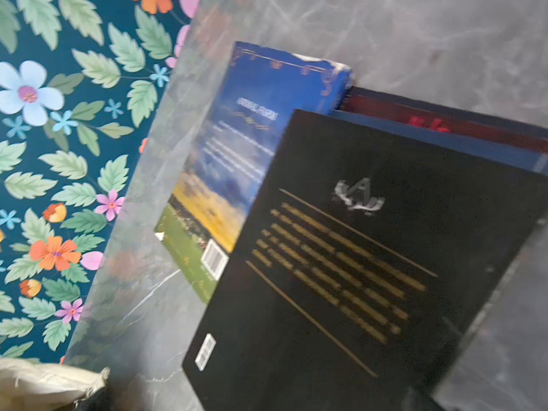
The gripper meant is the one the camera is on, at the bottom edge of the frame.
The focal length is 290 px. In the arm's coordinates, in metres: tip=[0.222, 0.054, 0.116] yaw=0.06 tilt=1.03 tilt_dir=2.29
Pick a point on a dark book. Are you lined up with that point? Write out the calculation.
Dark book: pixel (389, 226)
Where the gripper would land if lowered straight down: (358, 377)
Offset right in the picture ≈ 0.023 m
Offset up in the picture ≈ 0.070 m
Picture right, in the arm's axes = (cos(yaw), sin(yaw)) = (cos(0.06), sin(0.06)) = (0.998, 0.060)
Picture up, in the arm's axes = (-sin(yaw), cos(yaw)) = (-0.060, 0.998)
Move = offset right × picture right + offset up × picture up = 0.023 × (0.998, 0.060) + 0.070 × (-0.060, 0.998) = (0.019, 0.071) m
Target = tip + move = (0.222, 0.054) + (0.019, 0.071) = (0.241, 0.125) m
Distance to move = √(0.019² + 0.071²) = 0.073 m
Lined up (within 0.02 m)? 0.073 ≥ 0.02, so no
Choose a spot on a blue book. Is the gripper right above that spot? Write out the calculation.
Blue book: pixel (276, 82)
Where the gripper would land if lowered straight down: (358, 377)
Offset right in the picture ≈ -0.054 m
Offset up in the picture ≈ 0.209 m
Picture right, in the arm's axes = (cos(yaw), sin(yaw)) = (cos(0.06), sin(0.06)) = (0.998, 0.060)
Picture up, in the arm's axes = (-sin(yaw), cos(yaw)) = (-0.060, 0.998)
Move = offset right × picture right + offset up × picture up = -0.054 × (0.998, 0.060) + 0.209 × (-0.060, 0.998) = (-0.066, 0.205) m
Target = tip + move = (0.222, 0.054) + (-0.066, 0.205) = (0.156, 0.259) m
Distance to move = √((-0.066)² + 0.205²) = 0.215 m
Lined up (within 0.02 m)? 0.215 ≥ 0.02, so no
